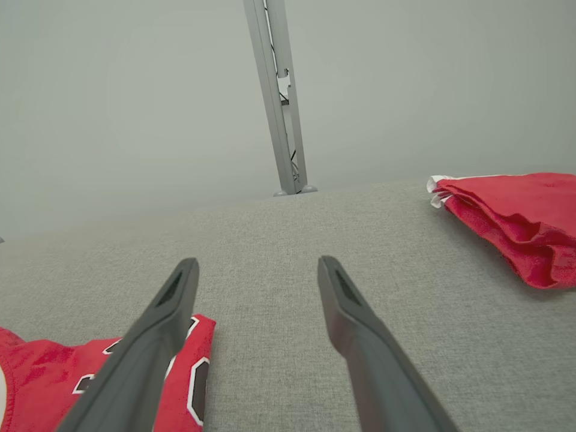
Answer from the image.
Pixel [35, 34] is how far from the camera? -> Approximately 53 cm
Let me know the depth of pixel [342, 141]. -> Approximately 66 cm
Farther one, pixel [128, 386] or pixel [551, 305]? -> Pixel [551, 305]
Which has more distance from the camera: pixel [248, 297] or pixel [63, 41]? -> Pixel [63, 41]
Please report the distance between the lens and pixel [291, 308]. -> Approximately 24 cm
